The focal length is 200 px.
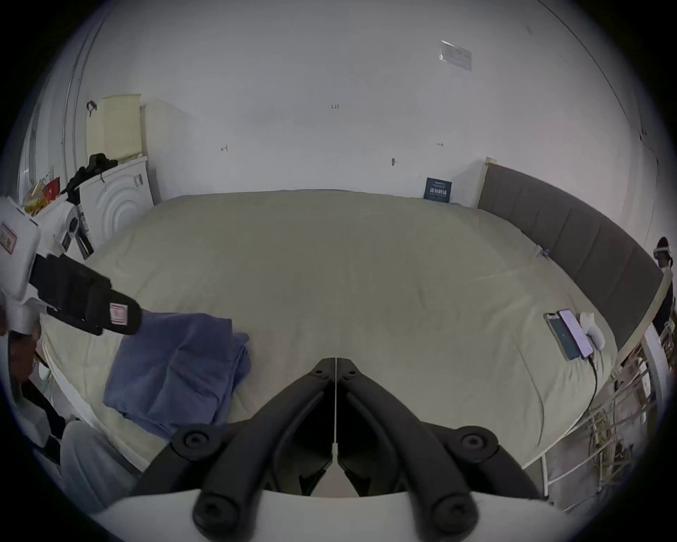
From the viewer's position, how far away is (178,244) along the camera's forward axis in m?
0.476

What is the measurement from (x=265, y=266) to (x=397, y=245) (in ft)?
1.101

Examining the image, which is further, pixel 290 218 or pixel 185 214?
pixel 185 214

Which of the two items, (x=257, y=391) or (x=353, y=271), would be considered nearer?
(x=257, y=391)

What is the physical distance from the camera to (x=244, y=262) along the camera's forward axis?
0.417 metres

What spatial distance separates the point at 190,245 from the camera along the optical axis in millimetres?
471

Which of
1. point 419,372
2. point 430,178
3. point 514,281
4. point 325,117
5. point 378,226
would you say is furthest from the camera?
point 430,178

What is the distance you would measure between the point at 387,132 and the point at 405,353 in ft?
3.547

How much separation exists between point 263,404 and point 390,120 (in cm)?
122.5

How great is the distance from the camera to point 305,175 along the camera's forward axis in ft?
3.391

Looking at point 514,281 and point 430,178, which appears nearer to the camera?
point 514,281

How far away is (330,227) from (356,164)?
629mm

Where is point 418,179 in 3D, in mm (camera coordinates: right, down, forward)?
(464, -541, 1038)

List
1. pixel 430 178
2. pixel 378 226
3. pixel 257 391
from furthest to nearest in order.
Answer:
pixel 430 178 → pixel 378 226 → pixel 257 391

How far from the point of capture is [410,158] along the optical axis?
38.28 inches

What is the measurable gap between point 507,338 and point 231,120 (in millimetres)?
1454

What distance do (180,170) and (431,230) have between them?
1.497 metres

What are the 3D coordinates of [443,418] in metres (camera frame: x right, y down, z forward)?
(0.133, 0.186, 0.187)

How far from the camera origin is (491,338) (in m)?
0.280

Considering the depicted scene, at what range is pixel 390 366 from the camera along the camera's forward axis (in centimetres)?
25.2

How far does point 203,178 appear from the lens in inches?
39.33

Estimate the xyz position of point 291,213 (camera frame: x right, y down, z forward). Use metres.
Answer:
(-0.165, -0.204, 0.677)

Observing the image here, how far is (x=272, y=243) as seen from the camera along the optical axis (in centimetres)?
48.7
